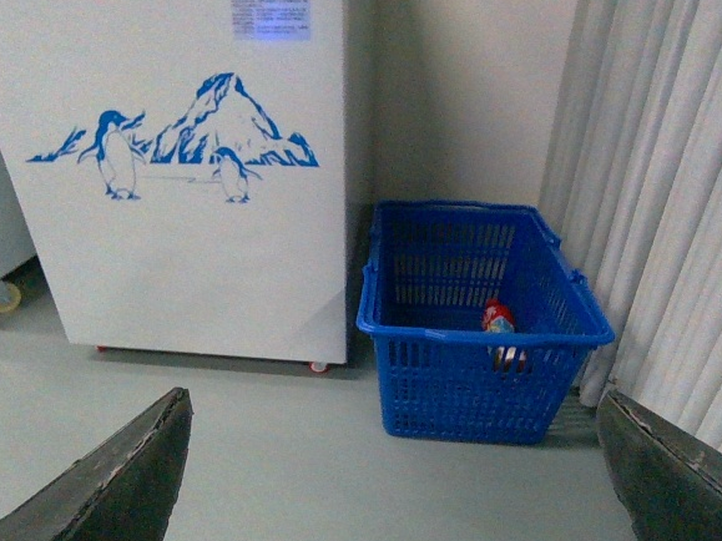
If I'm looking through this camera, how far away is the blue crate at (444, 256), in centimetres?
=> Roughly 106.5 cm from the viewpoint.
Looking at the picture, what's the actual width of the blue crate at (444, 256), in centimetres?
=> Close to 33.3 cm.
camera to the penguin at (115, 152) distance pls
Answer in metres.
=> Estimated at 0.721 m.
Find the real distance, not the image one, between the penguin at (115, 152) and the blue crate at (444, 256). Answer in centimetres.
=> Straight line: 65.7 cm.
